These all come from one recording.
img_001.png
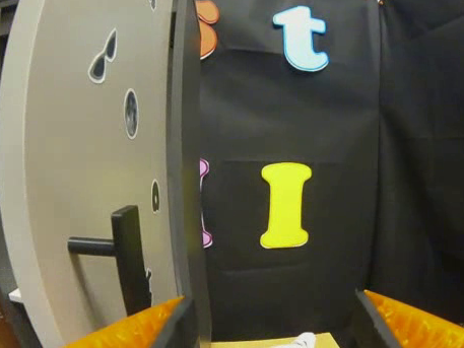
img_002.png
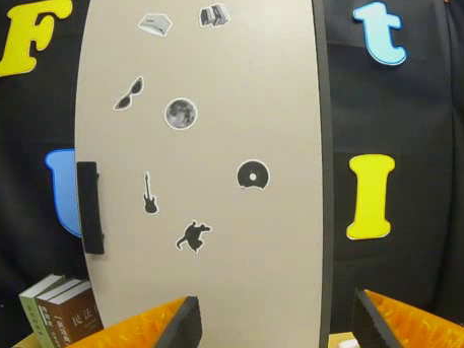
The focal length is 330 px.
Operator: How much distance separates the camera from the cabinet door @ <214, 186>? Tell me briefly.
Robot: About 453 millimeters.
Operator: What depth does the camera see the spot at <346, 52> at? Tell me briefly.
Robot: Its depth is about 948 millimeters.
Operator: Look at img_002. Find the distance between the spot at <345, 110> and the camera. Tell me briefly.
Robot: 968 millimeters or so.
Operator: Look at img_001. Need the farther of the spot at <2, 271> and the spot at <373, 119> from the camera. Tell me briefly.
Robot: The spot at <373, 119> is deeper.
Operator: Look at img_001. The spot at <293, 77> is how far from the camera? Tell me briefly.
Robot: Approximately 1016 millimeters.
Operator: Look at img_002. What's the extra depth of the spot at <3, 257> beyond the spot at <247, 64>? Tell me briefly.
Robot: 454 millimeters more distance.
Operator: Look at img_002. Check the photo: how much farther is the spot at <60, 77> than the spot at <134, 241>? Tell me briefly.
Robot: The spot at <60, 77> sits 425 millimeters further back.
